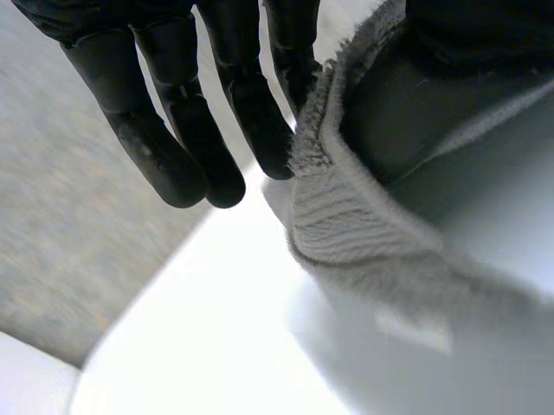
Give the pixel coordinates of the speckled backdrop.
=> (60,217)
How much greater is the camera distance to pixel (269,198) than to pixel (124,130)?
=> ~336 millimetres.
If you stretched a string from pixel (141,271) straight to pixel (112,266), how long would it be?
=> ~48 millimetres.
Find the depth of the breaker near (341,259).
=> No breaker in this image.
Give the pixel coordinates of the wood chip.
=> Not in view.
At which pixel can you see the bright counter, and how far away, in mm?
=> (216,329), 324 millimetres
